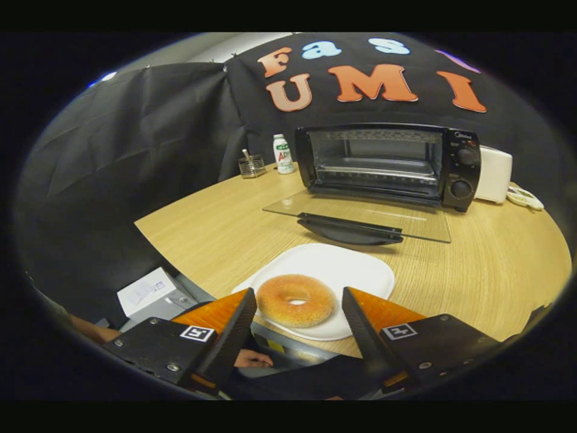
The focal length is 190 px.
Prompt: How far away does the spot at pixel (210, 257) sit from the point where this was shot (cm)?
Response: 27.9

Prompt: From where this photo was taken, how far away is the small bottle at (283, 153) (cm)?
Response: 73.7

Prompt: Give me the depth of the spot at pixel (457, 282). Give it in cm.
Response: 13.9

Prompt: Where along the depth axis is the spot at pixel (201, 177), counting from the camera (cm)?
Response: 100.9

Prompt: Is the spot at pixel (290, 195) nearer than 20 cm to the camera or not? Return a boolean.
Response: False

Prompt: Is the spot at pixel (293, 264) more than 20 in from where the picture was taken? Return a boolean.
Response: False

